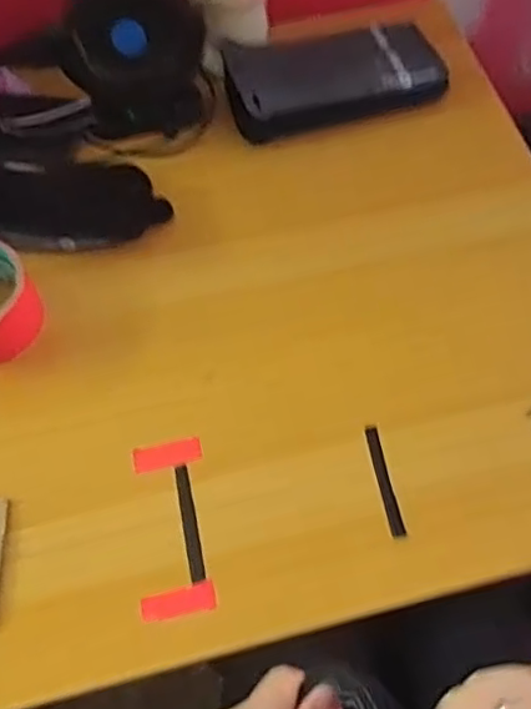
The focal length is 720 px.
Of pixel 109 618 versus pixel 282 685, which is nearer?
pixel 282 685

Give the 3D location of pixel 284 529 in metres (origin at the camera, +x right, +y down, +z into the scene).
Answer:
(0.015, 0.134, 0.541)

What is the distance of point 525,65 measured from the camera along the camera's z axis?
884mm

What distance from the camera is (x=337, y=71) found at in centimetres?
67.5

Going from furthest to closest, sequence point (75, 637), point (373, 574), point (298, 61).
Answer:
1. point (298, 61)
2. point (373, 574)
3. point (75, 637)

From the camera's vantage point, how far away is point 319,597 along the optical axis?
52.7cm

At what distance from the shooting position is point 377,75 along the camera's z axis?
67.5 centimetres

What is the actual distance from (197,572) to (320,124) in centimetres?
43.1

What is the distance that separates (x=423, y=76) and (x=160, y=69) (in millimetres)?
248

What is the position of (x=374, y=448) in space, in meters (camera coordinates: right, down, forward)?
(0.080, 0.070, 0.520)

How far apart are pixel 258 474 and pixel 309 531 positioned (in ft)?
0.189

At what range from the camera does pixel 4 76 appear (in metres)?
0.709

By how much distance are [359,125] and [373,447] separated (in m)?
0.327

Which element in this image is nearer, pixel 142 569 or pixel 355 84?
pixel 142 569

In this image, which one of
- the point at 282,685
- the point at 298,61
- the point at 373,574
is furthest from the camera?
the point at 298,61

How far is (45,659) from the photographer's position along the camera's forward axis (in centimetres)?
46.9

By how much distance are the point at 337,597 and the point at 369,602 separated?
0.024 m

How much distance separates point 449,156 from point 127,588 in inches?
18.08

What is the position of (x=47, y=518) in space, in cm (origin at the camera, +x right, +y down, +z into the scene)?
(-15.3, 11.7, 51.1)

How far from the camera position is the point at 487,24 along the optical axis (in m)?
0.880

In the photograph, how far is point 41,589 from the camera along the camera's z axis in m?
0.489

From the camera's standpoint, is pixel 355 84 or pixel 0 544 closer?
pixel 0 544

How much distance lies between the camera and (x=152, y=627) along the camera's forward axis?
1.633 feet
